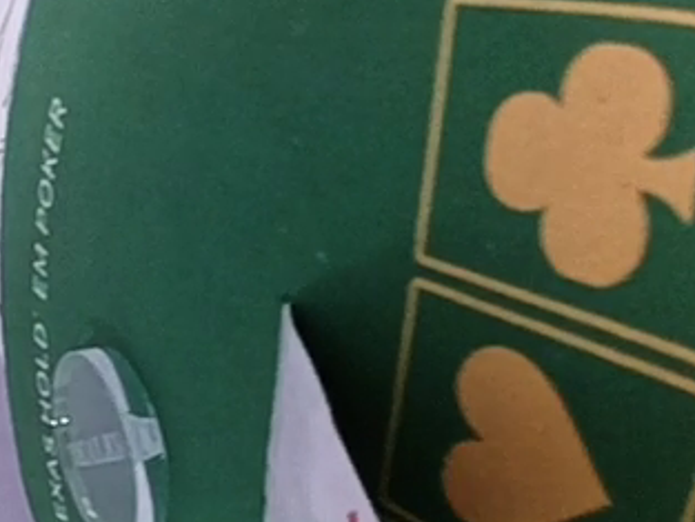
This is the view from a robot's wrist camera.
Let me know the depth of the point at (620, 469). [centimetres] 9.7 cm
How far away does the point at (21, 283) sit from the point where this was shot? [centimetres] 26.8 cm
Estimate depth: the point at (520, 7). [centimetres] 10.3 cm
Which is closest to the camera between the point at (405, 16) and the point at (682, 312)? The point at (682, 312)
Who is nearer to the camera, the point at (87, 294) or the point at (194, 383)? The point at (194, 383)
